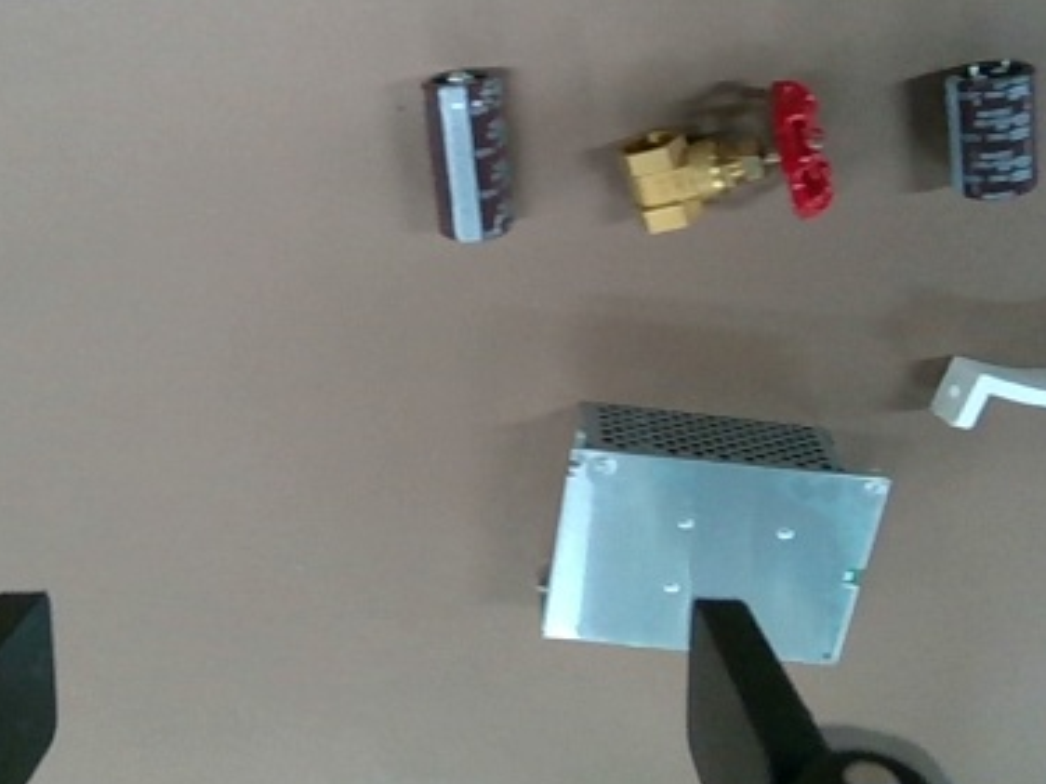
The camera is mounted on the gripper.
Prompt: To start with the leftmost of the two items in the image, which should the arm pick up, the capacitor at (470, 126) or the valve?
Response: The capacitor

Prompt: Working left-to-right across the frame, which of the capacitor and the valve gets handled last, the capacitor or the valve?
Response: The valve

Prompt: In a left-to-right mirrored copy of this picture, which half holds the silver box at (687, 509): left or right?
Response: Left

